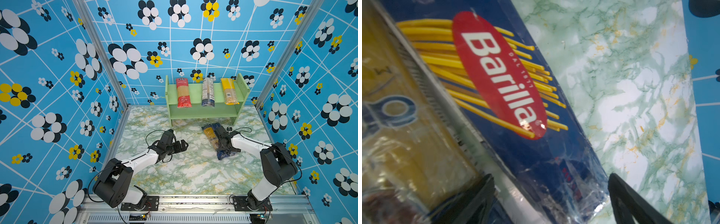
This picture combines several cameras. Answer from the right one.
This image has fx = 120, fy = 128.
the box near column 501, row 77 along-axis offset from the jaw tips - 0.016 m.
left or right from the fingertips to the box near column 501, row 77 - Left.
